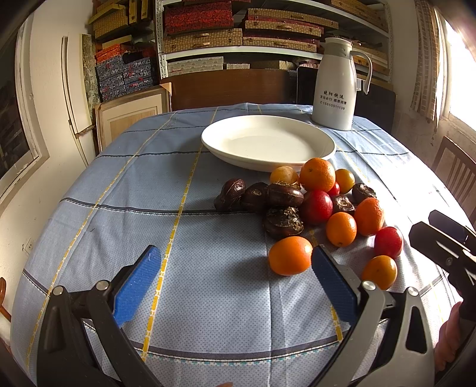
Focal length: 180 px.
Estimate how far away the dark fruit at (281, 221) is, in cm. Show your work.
True span: about 3.9 cm
Edges: (263, 226), (299, 218)
Apparent span = sqrt((299 - 263)^2 + (226 - 218)^2) = 37 px
Depth = focal length * true span / apparent span = 180 * 3.9 / 37 = 19.0 cm
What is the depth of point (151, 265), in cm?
9.6
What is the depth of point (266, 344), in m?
0.105
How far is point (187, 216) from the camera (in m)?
0.218
